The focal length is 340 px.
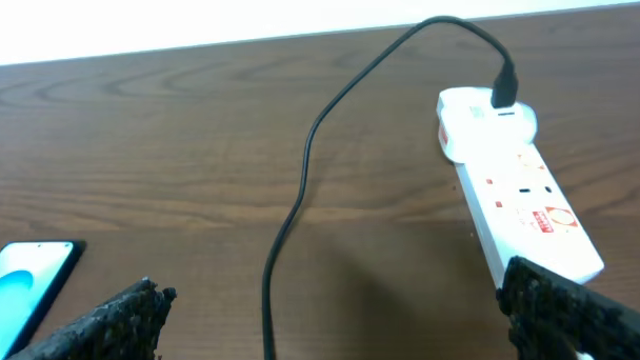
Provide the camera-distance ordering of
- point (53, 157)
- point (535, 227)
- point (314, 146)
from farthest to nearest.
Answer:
point (53, 157), point (314, 146), point (535, 227)

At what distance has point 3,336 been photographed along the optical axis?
244 mm

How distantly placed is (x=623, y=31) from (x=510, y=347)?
1.489ft

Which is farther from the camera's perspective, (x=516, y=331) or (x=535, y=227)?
(x=535, y=227)

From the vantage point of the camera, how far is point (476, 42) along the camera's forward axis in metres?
0.455

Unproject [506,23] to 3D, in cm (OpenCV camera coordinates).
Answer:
(26.4, -22.1, 47.7)

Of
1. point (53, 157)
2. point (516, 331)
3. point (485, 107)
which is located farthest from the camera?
point (53, 157)

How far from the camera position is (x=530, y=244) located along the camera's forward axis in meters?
0.225

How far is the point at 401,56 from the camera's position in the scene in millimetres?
453

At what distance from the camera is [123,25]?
20.82 inches

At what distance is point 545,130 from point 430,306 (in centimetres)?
22.1

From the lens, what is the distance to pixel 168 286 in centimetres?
26.2

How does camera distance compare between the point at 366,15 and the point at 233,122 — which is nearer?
the point at 233,122

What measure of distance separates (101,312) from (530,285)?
0.319 feet

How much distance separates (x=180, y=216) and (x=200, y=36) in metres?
0.350

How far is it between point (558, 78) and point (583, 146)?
113 millimetres

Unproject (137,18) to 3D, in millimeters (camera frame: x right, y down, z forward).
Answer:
(-282, -250, 519)

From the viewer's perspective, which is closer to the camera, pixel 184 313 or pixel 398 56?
pixel 184 313

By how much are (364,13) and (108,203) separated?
1.373 ft

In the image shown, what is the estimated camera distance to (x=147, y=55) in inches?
21.56

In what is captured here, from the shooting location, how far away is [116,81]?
1.648 ft

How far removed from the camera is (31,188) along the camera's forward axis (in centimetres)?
36.2

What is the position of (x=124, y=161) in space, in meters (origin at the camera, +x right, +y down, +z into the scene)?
(-0.215, -0.020, 0.373)
